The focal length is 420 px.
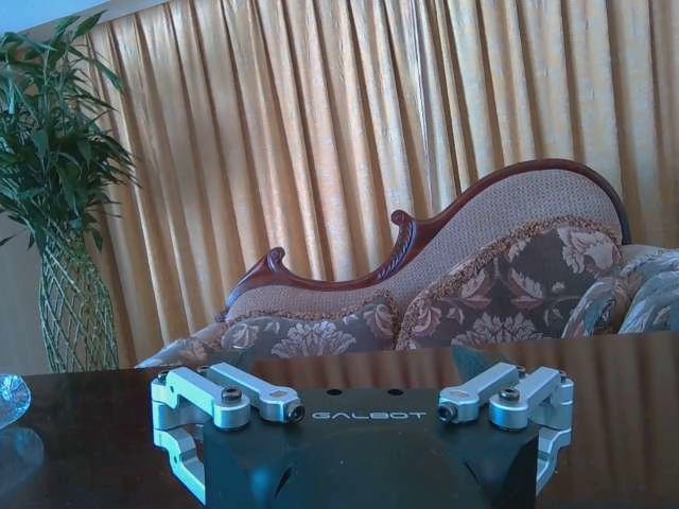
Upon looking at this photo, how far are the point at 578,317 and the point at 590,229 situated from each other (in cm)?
39.1

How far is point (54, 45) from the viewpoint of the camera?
181.1 cm

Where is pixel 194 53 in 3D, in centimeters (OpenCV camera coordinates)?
(-79.8, -116.4, 234.4)

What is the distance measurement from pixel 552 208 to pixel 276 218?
1429 mm

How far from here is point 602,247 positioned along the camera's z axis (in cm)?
127.4

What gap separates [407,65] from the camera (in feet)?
6.855

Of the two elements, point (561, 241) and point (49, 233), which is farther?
point (49, 233)

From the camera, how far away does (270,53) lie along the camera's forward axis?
2260 mm

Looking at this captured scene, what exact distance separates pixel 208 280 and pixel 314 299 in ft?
3.469

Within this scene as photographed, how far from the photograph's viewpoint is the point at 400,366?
500 millimetres

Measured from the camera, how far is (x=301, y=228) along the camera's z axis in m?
2.360

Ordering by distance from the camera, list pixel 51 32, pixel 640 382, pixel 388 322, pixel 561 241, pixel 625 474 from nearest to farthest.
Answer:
1. pixel 625 474
2. pixel 640 382
3. pixel 561 241
4. pixel 388 322
5. pixel 51 32

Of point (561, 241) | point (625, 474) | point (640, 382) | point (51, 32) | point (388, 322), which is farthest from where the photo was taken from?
point (51, 32)

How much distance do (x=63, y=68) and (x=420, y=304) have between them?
1.953m

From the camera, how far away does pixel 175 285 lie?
8.498 feet

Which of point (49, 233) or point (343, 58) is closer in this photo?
point (49, 233)

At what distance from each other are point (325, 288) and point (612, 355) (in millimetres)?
1376

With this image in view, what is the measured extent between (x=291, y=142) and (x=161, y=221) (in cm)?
95.3

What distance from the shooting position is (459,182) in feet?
6.957

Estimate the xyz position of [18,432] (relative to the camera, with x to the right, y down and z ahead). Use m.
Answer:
(-0.377, 0.208, 0.489)

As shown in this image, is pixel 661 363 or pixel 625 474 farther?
pixel 661 363

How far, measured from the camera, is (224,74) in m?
2.329

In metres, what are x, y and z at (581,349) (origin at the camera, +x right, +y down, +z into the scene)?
(0.285, 0.106, 0.474)
